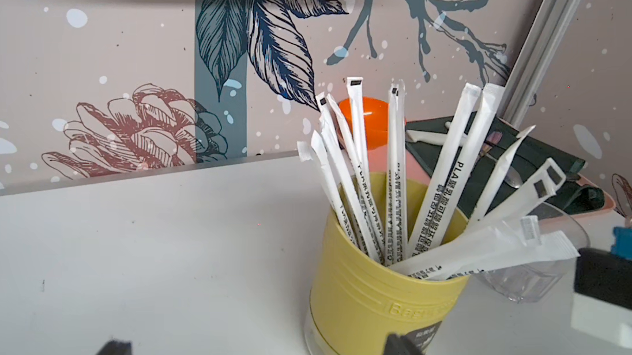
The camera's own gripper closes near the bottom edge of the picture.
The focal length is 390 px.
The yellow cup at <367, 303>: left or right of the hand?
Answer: The yellow cup at <367, 303>? right.
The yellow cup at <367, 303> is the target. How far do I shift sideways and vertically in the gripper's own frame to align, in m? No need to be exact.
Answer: Move the gripper 0.08 m right and 0.15 m down.
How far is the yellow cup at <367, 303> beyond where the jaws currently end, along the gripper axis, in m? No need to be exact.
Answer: I'd say 0.14 m.
